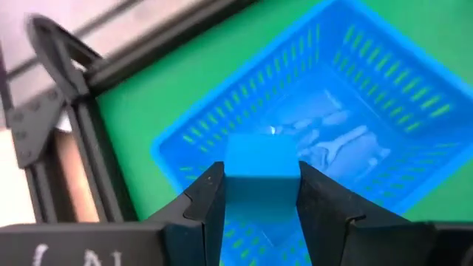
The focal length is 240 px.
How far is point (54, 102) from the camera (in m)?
0.239
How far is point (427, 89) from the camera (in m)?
0.135
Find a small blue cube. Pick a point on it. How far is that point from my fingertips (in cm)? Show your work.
Where the fingertips would meet: at (260, 177), depth ≈ 11.0 cm
Small blue cube: at (261, 161), depth ≈ 9.5 cm
Forward = object depth − fingertip depth = 9.5 − 11.0 = -1.5 cm
Right of the fingertips ≈ -0.1 cm
Down from the fingertips ≈ -0.9 cm
Distance = √(forward² + right² + down²) = √((-1.5)² + (-0.1)² + (-0.9)²) = 1.8 cm
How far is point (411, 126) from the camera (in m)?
0.162
